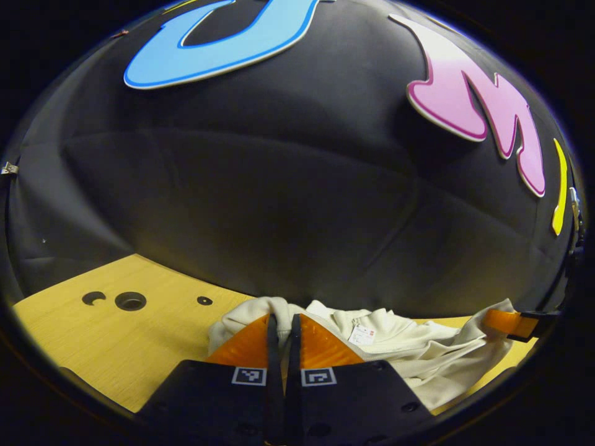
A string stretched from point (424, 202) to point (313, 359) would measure 197 mm.
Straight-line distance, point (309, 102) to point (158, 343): 341 mm.
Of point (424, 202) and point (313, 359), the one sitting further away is point (424, 202).
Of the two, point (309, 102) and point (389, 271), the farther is point (389, 271).
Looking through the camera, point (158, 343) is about 151 mm away.
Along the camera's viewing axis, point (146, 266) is 300 mm out.
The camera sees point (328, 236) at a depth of 212 mm.
